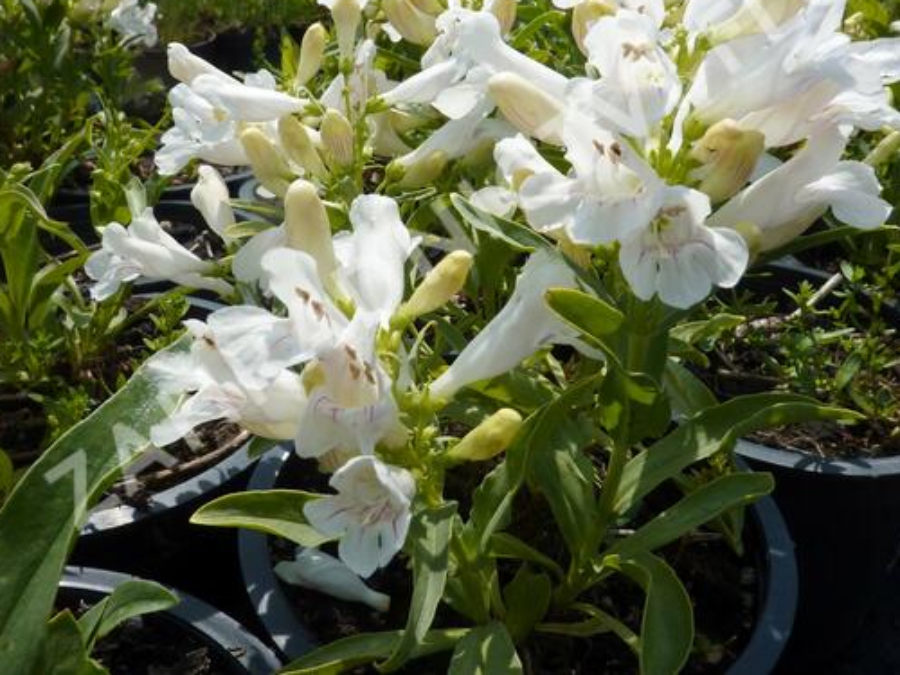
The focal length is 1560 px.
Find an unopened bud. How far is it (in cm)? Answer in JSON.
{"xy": [308, 225], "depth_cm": 28.3}
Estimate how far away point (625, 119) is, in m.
0.270
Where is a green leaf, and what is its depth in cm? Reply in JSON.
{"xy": [695, 512], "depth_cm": 31.7}
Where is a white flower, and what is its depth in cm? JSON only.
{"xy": [234, 375], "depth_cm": 27.3}
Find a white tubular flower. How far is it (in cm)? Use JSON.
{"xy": [805, 195], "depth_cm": 29.0}
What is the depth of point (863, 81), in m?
0.282
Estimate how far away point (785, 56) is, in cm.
27.3
